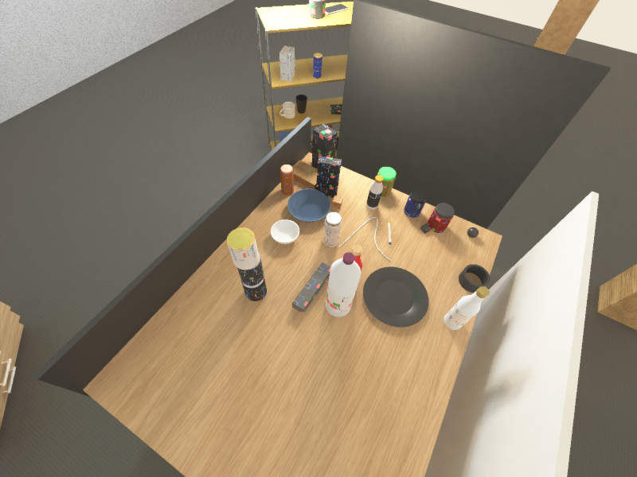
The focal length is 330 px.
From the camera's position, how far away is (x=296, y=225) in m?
1.257

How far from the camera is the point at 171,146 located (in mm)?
2565

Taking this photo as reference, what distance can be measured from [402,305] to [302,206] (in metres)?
0.564

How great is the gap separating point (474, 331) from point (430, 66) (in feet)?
3.879

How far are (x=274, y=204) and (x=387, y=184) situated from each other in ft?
1.571

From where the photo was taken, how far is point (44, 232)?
2051mm

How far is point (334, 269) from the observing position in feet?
2.989

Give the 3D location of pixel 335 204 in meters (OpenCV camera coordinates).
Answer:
(0.071, -0.141, 1.351)

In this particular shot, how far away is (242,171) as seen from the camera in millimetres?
2440

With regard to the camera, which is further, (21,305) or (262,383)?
(21,305)

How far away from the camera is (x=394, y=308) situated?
1115mm

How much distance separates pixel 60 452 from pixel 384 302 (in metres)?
1.542

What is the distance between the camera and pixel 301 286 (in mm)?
1152

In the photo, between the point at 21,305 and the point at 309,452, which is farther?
the point at 21,305

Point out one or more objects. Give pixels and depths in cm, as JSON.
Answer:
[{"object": "bowl", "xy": [309, 205], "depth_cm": 136.6}, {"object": "can", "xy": [287, 180], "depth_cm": 131.9}, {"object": "bottle", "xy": [342, 285], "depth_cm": 90.7}, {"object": "box", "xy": [323, 143], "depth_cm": 134.6}]

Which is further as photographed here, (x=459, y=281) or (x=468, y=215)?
(x=468, y=215)

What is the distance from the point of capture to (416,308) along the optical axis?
3.643 feet

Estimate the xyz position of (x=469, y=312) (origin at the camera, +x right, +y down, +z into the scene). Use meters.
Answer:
(0.449, 0.219, 0.968)
